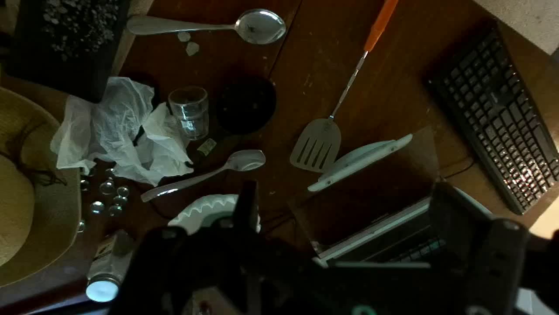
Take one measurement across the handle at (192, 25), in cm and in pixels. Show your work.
Real size ≈ 12.8 cm
Edge pixels: (127, 25), (231, 25)
Size in the image = 231 - 127 = 104 px
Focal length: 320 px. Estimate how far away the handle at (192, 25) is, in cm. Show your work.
Depth = focal length * real size / size in the image = 320 * 12.8 / 104 = 39.4 cm
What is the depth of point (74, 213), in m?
0.469
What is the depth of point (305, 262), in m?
0.088
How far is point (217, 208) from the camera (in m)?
0.481
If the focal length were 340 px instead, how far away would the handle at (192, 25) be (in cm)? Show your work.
Depth = focal length * real size / size in the image = 340 * 12.8 / 104 = 41.8 cm
